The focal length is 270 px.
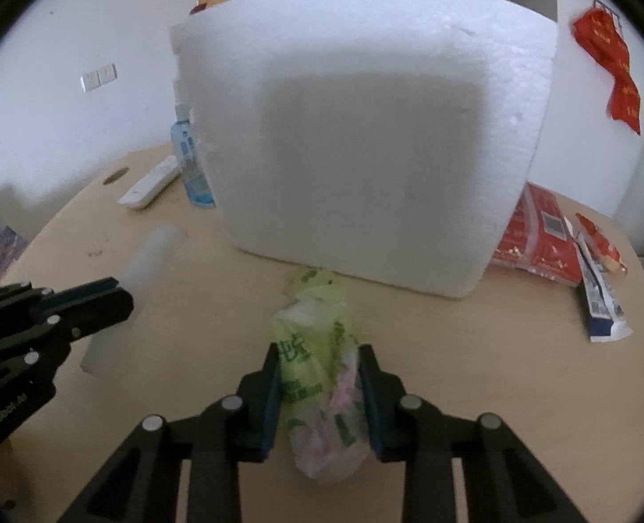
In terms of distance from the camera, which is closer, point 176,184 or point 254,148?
point 254,148

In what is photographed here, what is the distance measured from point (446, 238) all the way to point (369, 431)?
0.10 m

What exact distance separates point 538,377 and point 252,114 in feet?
0.69

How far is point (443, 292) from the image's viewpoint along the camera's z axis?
0.500 feet

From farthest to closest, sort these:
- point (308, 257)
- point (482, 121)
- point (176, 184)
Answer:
point (176, 184)
point (308, 257)
point (482, 121)

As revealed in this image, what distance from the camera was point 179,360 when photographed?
136 millimetres

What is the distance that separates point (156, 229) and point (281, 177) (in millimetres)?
172

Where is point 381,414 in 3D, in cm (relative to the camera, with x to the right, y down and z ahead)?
(1.9, 4.7, 7.3)

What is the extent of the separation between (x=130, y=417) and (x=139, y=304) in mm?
86

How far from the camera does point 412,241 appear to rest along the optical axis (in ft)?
0.44

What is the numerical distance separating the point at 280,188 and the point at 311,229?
29 mm

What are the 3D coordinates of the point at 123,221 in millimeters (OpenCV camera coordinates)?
(-228, -51, 251)

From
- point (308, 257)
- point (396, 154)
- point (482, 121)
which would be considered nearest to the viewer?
point (482, 121)

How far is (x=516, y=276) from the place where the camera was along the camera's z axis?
16.5 centimetres

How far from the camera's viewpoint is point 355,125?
100 mm

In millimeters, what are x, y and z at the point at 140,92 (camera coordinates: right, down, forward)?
(-837, -808, 872)

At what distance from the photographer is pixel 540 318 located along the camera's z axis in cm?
13.9

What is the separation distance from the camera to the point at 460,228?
117mm

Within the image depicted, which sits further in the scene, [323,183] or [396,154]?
[323,183]

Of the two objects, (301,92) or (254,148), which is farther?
(254,148)

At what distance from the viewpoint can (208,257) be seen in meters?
0.20

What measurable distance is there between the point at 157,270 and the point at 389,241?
0.17 metres

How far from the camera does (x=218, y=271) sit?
0.18m
